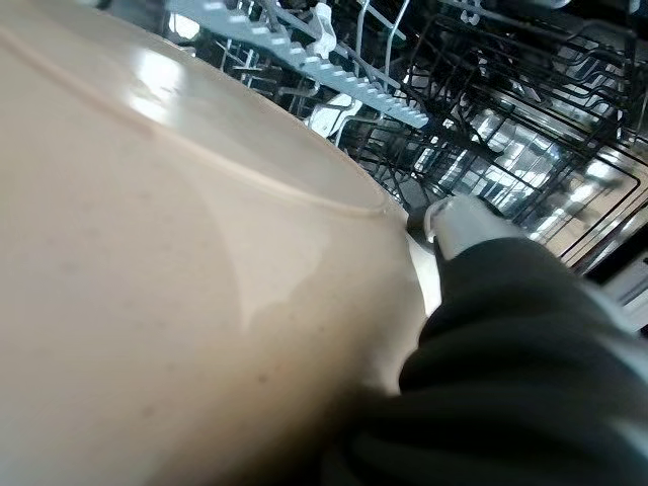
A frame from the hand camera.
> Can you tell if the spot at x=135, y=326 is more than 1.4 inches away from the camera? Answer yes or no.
yes
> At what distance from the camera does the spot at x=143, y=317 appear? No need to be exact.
2 inches
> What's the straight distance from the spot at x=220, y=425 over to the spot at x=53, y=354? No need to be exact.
1 inch
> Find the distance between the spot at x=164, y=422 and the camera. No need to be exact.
2 inches
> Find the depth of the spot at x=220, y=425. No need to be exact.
2 inches
